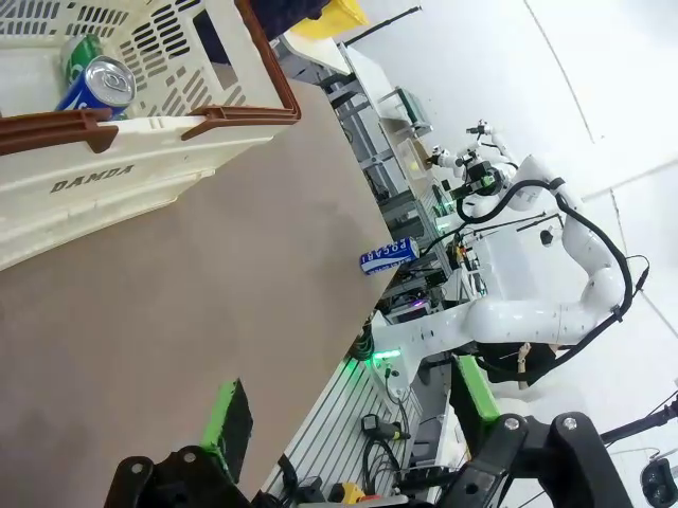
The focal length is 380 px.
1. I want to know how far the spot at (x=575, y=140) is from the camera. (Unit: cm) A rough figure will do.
277 cm
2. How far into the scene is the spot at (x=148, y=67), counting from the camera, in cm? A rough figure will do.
38 cm
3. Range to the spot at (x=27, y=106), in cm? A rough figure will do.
29 cm
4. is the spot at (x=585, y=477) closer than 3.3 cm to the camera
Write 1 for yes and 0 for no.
0
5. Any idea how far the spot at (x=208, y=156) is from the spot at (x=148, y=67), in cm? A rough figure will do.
18 cm
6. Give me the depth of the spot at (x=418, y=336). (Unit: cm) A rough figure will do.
101 cm
